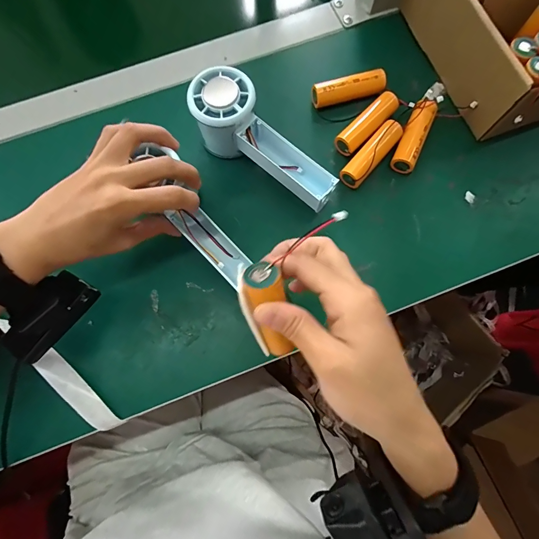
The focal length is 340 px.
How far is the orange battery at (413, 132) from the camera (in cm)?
32.8
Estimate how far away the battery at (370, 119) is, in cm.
33.7
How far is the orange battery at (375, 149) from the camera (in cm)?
32.5
